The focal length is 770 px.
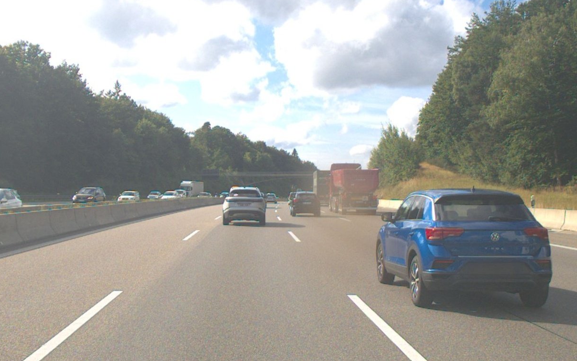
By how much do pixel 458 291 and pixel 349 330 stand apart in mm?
1337

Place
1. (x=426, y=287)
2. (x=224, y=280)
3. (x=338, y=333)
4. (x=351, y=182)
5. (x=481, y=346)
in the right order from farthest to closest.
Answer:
1. (x=351, y=182)
2. (x=224, y=280)
3. (x=426, y=287)
4. (x=338, y=333)
5. (x=481, y=346)

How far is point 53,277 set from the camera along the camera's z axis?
43.6 ft

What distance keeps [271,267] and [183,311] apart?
18.9 ft

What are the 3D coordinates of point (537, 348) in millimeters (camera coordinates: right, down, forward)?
(2486, 1601, 7772)

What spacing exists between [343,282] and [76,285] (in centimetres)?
441

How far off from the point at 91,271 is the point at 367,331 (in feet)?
23.7

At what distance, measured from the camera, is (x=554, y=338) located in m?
8.31

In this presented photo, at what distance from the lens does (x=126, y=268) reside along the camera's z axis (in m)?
14.9

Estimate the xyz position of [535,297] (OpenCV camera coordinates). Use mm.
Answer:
(2760, 1248, 8704)

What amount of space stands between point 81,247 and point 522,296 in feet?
45.8

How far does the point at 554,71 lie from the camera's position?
256 feet

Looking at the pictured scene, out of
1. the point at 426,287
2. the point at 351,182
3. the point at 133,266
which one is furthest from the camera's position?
the point at 351,182

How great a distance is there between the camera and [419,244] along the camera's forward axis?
1052 cm

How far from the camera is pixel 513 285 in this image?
28.4 feet

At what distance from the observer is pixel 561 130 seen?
7532cm

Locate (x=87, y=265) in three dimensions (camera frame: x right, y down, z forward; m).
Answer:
(-4.04, 1.63, 15.26)

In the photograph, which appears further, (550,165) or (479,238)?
(550,165)

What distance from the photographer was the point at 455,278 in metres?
8.84

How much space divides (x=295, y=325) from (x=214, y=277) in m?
4.93

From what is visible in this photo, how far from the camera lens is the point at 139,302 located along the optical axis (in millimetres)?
10516

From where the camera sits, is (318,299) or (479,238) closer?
(479,238)
